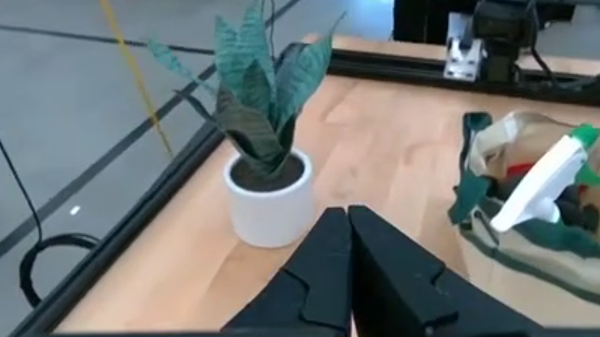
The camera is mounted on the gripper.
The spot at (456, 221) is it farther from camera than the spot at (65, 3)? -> nope
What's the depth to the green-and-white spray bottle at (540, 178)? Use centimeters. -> About 33.2 centimeters from the camera.
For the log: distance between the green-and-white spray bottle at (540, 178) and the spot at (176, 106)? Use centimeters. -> Around 239.1 centimeters, point to point.
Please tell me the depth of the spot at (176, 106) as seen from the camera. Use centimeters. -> About 255.3 centimeters.
